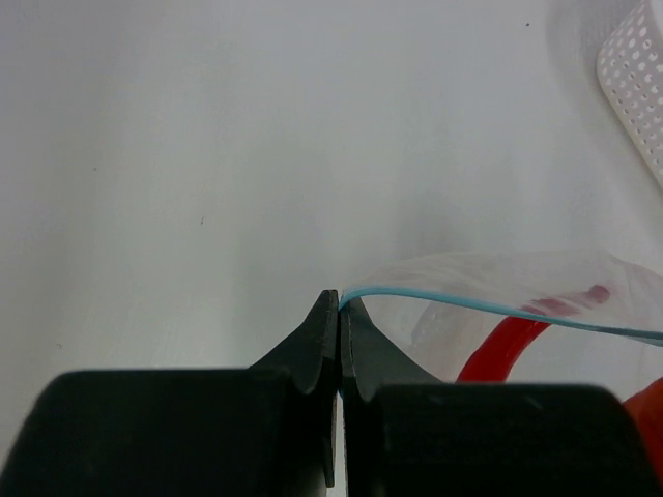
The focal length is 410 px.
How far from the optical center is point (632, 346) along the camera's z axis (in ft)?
1.143

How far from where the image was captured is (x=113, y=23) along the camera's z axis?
31.9 cm

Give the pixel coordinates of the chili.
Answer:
[508, 347]

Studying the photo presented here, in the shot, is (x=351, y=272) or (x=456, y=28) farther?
(x=456, y=28)

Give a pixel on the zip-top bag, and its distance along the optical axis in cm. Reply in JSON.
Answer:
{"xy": [497, 278], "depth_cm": 33.4}

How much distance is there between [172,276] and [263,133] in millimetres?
132

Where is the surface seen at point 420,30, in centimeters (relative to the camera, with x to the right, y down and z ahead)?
(7.8, -20.4, 37.4)

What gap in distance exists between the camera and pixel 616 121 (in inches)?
15.63

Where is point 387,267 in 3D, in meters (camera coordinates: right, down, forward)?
(0.041, 0.015, 0.322)

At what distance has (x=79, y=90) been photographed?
0.995 feet

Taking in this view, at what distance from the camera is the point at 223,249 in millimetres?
301

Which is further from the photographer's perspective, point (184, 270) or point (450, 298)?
point (450, 298)

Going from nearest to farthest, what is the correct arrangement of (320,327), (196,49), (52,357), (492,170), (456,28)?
(320,327) → (52,357) → (196,49) → (492,170) → (456,28)

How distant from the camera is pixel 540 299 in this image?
0.337 meters

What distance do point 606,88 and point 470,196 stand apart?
0.187 m

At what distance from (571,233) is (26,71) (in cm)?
46.3

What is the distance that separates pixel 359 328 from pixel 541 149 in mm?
345

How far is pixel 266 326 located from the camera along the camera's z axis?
29.6 cm

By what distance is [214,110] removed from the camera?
0.321 metres
